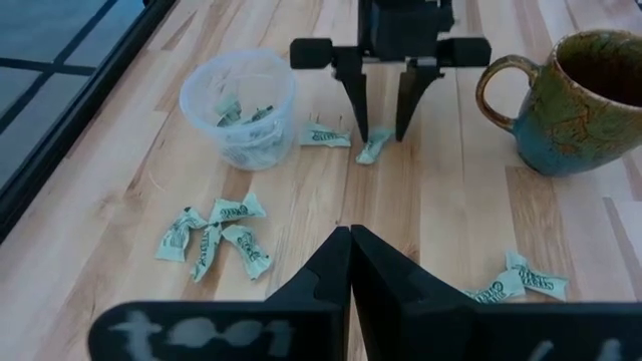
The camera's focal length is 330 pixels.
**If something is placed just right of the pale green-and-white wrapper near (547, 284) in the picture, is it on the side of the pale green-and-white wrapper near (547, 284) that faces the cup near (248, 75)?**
No.

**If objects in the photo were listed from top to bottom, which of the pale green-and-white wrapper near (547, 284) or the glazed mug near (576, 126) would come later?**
The pale green-and-white wrapper.

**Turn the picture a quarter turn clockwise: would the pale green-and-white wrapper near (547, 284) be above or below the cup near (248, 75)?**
Below.

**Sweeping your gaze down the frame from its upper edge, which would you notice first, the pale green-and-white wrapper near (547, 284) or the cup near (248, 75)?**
The cup.

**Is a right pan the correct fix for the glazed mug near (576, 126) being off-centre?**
Yes.

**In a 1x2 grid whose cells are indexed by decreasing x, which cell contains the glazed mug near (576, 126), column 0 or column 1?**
Column 0.

